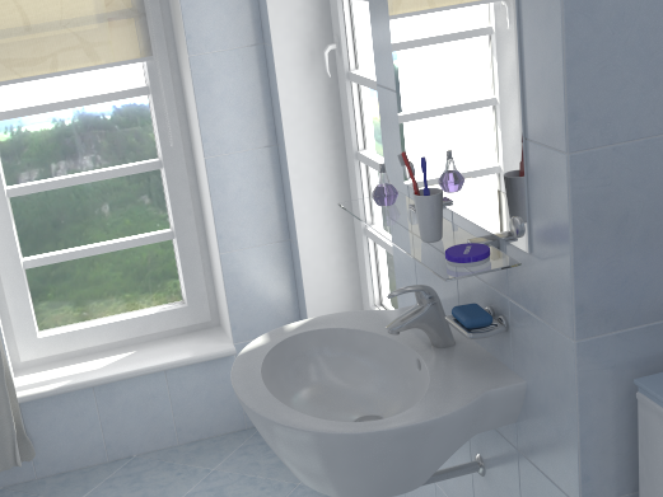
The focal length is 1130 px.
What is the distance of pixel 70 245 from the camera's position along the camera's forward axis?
3865 mm

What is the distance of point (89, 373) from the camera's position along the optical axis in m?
3.82

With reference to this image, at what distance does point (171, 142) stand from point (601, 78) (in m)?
2.21

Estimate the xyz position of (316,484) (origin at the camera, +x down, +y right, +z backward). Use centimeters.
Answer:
(48, -3, -225)

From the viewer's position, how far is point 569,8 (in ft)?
5.93

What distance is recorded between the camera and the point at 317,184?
376 cm

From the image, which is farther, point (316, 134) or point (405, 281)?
point (316, 134)

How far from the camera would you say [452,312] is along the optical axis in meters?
2.28

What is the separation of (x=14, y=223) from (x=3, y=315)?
335 mm

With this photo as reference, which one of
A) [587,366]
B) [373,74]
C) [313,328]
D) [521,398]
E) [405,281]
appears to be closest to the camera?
[587,366]

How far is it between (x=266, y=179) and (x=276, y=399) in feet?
5.37

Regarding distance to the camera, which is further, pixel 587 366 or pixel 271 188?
pixel 271 188

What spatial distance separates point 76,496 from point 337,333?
1.52 m

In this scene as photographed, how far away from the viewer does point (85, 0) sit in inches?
144

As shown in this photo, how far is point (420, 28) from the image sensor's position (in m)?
2.36

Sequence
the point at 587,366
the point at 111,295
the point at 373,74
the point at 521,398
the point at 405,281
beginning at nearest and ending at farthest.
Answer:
the point at 587,366, the point at 521,398, the point at 405,281, the point at 373,74, the point at 111,295

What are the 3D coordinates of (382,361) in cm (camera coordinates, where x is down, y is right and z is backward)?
(26, 11, -254)

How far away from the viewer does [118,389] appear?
3837mm

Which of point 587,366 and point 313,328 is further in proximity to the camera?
point 313,328

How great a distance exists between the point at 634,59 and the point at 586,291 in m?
0.39

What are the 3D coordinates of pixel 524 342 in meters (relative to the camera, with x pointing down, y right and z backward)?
(0.18, 0.37, -2.17)

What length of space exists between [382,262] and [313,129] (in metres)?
0.49

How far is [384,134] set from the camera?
2722 millimetres
